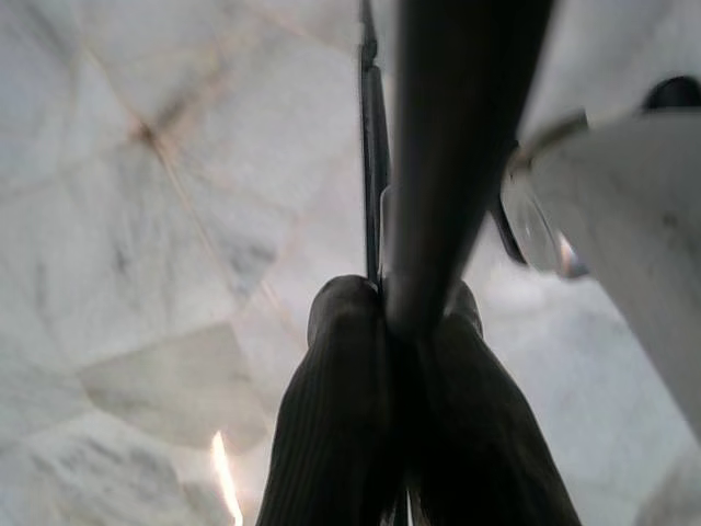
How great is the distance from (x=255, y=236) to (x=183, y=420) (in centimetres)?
38.7

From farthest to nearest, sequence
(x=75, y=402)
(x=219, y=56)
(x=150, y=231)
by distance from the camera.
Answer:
(x=75, y=402), (x=150, y=231), (x=219, y=56)

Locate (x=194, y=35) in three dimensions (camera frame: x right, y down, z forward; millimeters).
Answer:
(-216, -311, 611)

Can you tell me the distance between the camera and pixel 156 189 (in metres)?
0.681

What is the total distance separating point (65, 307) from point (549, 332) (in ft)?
2.654

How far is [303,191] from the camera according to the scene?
25.11 inches

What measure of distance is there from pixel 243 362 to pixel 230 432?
0.496 ft

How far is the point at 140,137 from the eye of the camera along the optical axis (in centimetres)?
66.5

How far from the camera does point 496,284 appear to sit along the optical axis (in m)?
0.622

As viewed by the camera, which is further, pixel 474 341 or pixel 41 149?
pixel 41 149

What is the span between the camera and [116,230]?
72.1 centimetres

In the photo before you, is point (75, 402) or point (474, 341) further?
point (75, 402)

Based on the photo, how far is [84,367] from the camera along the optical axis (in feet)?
2.685

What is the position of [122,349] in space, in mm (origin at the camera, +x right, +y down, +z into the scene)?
(-407, 156, 789)

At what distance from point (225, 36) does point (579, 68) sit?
0.461 metres

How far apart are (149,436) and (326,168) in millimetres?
613

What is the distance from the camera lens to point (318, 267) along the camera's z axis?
662 mm

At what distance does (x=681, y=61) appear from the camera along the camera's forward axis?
0.519 meters

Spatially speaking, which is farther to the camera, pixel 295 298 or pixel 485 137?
pixel 295 298

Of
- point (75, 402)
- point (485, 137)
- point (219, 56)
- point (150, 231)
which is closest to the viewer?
point (485, 137)

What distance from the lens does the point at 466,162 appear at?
0.214 ft

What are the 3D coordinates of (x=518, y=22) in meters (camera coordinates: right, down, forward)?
(0.022, -0.032, 0.059)

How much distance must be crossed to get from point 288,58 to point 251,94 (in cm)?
7.1
